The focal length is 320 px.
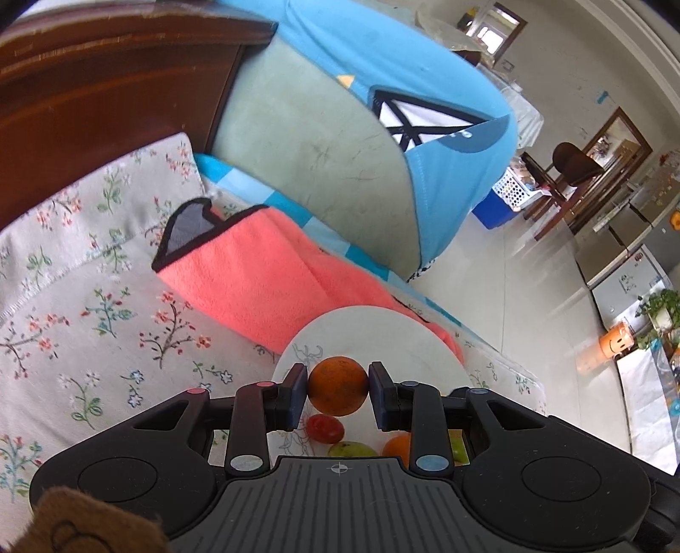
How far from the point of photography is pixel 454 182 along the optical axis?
11.36 inches

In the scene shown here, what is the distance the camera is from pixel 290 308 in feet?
0.776

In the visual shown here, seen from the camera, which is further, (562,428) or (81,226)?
(81,226)

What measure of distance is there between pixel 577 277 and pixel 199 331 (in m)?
3.067

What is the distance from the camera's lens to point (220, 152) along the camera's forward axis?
0.368m

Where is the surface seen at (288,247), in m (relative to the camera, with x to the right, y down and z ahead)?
(-0.043, -0.039, 0.258)

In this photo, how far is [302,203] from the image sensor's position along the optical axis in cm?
37.1

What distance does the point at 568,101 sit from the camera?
279.7 cm

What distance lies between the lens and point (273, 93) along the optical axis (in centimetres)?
30.1

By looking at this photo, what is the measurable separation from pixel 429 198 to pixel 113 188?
300 mm

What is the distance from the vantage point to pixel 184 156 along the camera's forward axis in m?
0.278

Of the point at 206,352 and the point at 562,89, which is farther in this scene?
the point at 562,89

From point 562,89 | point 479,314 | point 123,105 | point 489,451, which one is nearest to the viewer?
point 489,451

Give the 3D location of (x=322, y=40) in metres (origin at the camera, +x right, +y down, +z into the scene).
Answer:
(-0.018, -0.257, 0.246)

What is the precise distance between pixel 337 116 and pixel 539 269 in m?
1.893

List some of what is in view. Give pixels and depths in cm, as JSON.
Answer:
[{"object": "matt floral cotton cover", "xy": [86, 320], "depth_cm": 16.7}, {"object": "round orange mandarin", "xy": [337, 390], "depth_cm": 13.3}, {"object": "fuzzy coral fleece cloth", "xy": [259, 277], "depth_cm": 23.3}, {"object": "small red tomato", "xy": [324, 428], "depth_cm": 18.7}]

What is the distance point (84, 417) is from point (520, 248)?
2.070 m

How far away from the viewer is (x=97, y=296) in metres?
0.182
